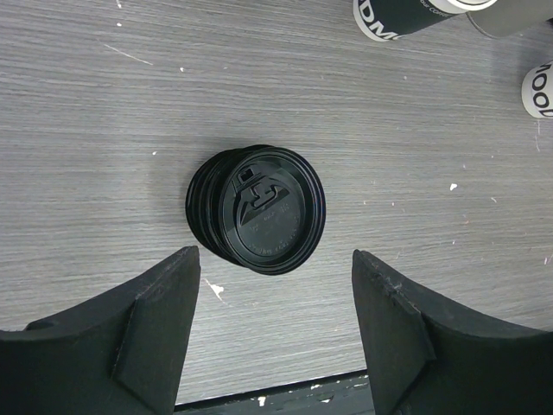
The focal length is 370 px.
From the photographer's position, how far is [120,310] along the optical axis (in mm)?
83

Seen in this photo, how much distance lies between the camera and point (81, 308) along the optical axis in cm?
8.7

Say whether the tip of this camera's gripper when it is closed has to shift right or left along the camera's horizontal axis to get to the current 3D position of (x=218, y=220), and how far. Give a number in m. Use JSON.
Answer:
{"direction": "left", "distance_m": 0.039}

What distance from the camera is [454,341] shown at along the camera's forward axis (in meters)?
0.062

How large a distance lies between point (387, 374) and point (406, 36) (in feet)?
1.226

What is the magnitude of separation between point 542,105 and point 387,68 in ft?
0.655

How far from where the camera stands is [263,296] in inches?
13.57

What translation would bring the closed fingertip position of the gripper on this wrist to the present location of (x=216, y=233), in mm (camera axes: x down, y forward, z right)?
(0, 114, -41)

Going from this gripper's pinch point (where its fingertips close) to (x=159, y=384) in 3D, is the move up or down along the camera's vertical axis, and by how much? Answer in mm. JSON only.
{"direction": "down", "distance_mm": 29}

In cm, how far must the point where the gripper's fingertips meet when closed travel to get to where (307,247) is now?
14.5

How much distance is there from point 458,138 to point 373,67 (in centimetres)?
13.0

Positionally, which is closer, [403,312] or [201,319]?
[403,312]

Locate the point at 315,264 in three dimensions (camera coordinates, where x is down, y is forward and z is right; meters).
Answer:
(0.056, 0.361, 0.038)

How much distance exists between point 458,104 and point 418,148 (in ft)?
0.243

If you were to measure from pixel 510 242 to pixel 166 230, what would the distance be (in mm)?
402

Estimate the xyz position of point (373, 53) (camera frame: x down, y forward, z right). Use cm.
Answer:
(-15.3, 37.0, 9.7)

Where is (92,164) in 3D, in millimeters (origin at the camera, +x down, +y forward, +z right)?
(-33, 290, -143)

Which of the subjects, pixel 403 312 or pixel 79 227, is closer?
pixel 403 312

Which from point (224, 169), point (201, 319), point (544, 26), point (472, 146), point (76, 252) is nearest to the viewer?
point (224, 169)

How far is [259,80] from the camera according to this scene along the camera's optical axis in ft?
1.090

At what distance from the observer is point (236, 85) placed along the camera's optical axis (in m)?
0.325

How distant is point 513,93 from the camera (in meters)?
0.438

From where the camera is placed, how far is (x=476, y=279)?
434mm

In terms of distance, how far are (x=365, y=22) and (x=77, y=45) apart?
0.253 meters

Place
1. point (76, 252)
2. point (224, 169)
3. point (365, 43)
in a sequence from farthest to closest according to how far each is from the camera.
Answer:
point (365, 43), point (76, 252), point (224, 169)

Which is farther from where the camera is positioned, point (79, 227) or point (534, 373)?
point (79, 227)

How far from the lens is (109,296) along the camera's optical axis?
0.305 feet
